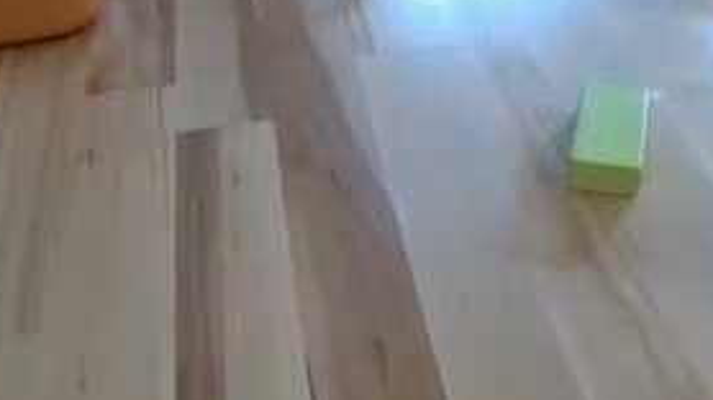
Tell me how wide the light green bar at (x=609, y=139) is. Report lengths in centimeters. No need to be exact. Approximately 3 centimeters
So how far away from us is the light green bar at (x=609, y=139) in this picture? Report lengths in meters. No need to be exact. Approximately 0.35 meters
